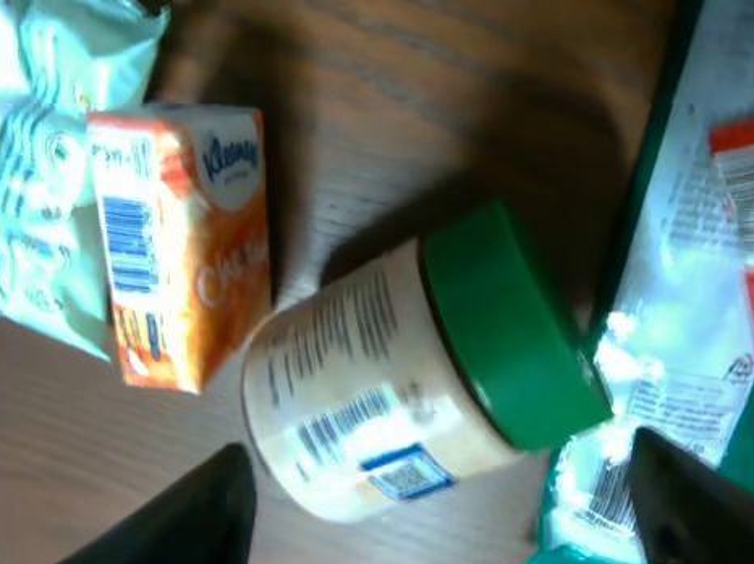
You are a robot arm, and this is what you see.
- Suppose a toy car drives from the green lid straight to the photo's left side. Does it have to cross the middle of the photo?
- Yes.
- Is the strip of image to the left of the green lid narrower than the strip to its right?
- No.
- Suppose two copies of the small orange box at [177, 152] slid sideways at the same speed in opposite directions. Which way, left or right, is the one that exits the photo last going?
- Right.
